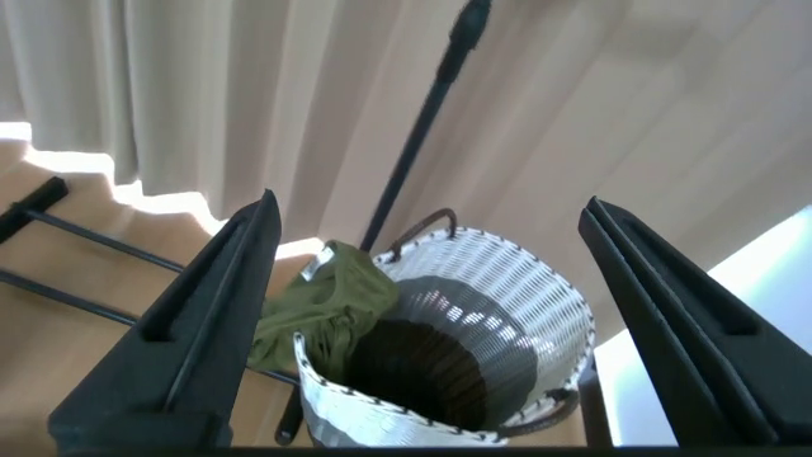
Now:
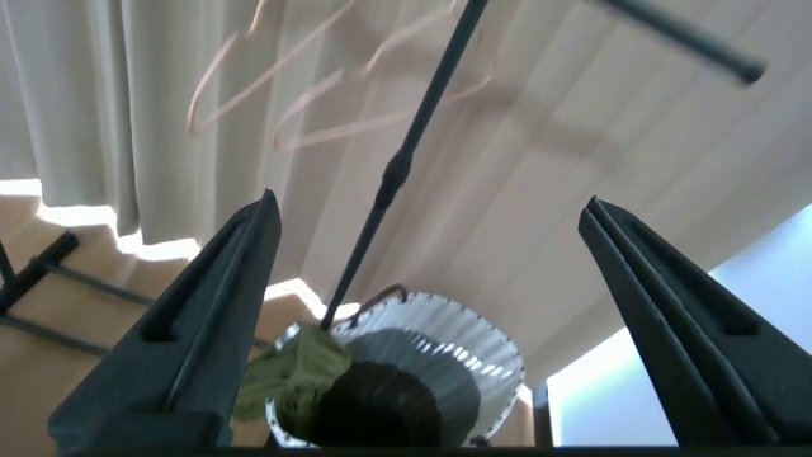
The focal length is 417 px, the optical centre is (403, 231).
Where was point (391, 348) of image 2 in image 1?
[429, 303]
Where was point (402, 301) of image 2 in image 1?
[449, 236]
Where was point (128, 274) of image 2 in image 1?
[124, 226]
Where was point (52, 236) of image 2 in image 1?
[38, 181]
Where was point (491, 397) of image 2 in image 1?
[551, 356]
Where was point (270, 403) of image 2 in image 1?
[300, 340]
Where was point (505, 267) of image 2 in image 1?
[555, 213]
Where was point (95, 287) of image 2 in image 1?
[87, 238]
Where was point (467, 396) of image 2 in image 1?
[519, 358]
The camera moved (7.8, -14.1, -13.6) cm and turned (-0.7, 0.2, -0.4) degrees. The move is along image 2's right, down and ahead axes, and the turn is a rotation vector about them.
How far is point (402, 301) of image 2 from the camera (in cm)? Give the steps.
In image 1: (449, 236)
Lens distortion: small
With the camera's turn undone = (449, 236) rotated by (0.7, -0.2, 0.4) degrees = (448, 231)
Shift in y = 231 - 301 = -70 px
Pixels from centre = 231 - 231 = 0 px
Depth = (focal length * move down - pixels from centre * move ahead) / shift = (417 * (-14.1) - 0 * (-13.6)) / (-70) = (-5879.7 - 0) / (-70) = -5879.7 / (-70) = 84.0 cm
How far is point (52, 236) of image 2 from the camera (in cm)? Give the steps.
In image 1: (38, 181)
Lens distortion: small
With the camera's turn undone = (38, 181) rotated by (0.7, -0.2, 0.4) degrees = (35, 173)
Shift in y = 173 - 236 = -63 px
Pixels from centre = 173 - 231 = -58 px
Depth = (focal length * move down - pixels from centre * move ahead) / shift = (417 * (-14.1) - (-58) * (-13.6)) / (-63) = (-5879.7 - 788.8) / (-63) = -6668.5 / (-63) = 105.8 cm
